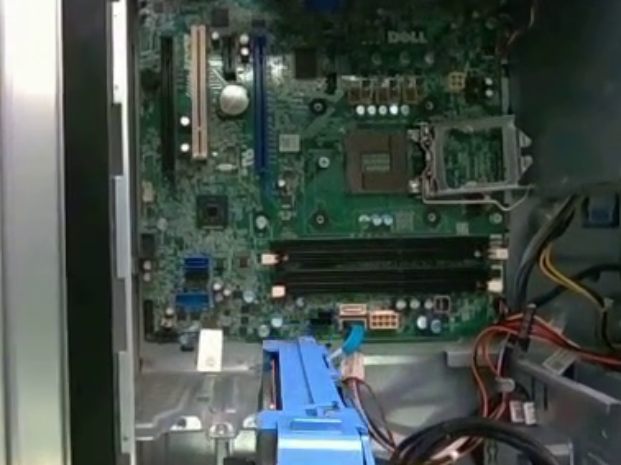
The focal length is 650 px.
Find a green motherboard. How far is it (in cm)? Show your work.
Location: (331, 160)
Endpoints: (326, 14), (328, 338)
Apparent span = √((328 - 326)² + (338 - 14)²) = 324 px
True span ≈ 21.7 cm
Depth = focal length × true span / apparent span = 650 × 21.7 / 324 = 43.5 cm
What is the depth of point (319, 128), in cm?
43.3
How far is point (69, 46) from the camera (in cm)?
27.6
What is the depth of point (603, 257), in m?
0.445
